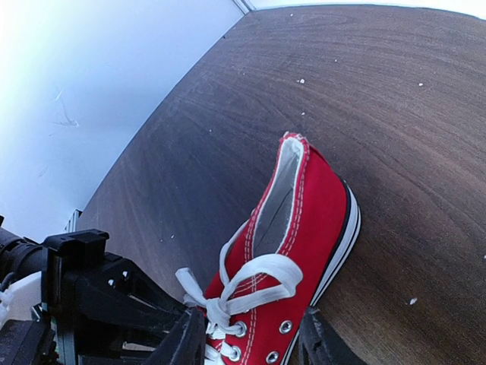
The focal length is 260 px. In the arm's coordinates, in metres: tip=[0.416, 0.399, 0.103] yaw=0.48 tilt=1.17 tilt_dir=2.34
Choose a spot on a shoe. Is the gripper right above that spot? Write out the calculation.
Shoe: at (279, 262)
Going straight down, the gripper lands at: (324, 328)
Error right in the picture ~ 0.002 m
Error up in the picture ~ 0.032 m
Picture right, in the arm's axes = (cos(yaw), sin(yaw)) = (cos(0.48), sin(0.48)) = (0.887, 0.462)
Picture up, in the arm's axes = (-sin(yaw), cos(yaw)) = (-0.462, 0.887)
Move = error right * picture right + error up * picture up = 0.002 * (0.887, 0.462) + 0.032 * (-0.462, 0.887) = (-0.013, 0.029) m
Goal = tip + move = (0.416, 0.399) + (-0.013, 0.029) = (0.403, 0.428) m
Distance to move = sqrt((-0.013)**2 + 0.029**2) = 0.032 m
Lined up (within 0.02 m)? 0.032 >= 0.02, so no
